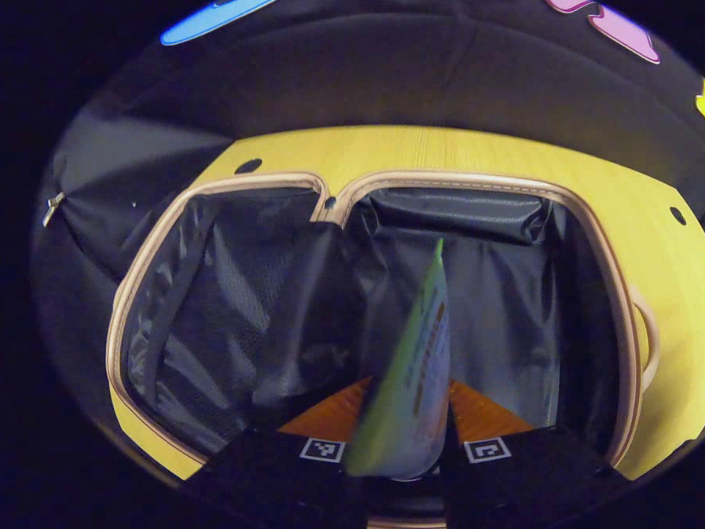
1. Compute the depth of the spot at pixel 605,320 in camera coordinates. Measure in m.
0.105 metres.
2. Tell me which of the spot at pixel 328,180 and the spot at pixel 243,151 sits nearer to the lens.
The spot at pixel 328,180.
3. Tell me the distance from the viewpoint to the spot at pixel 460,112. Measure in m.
0.305 metres.
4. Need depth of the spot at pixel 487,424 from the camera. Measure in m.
0.071 metres.
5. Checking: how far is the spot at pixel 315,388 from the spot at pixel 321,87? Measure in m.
0.435 metres.
